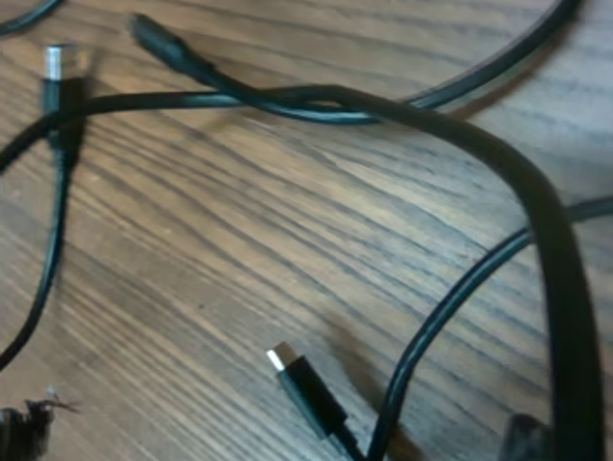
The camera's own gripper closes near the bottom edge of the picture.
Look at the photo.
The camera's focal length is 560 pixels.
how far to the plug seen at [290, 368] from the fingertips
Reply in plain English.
Measured from the fingertips, the plug seen at [290, 368] is 0.069 m away.
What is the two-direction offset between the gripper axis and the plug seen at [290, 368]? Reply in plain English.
The alignment correction needed for the plug seen at [290, 368] in gripper coordinates is 0.004 m to the right and 0.033 m down.
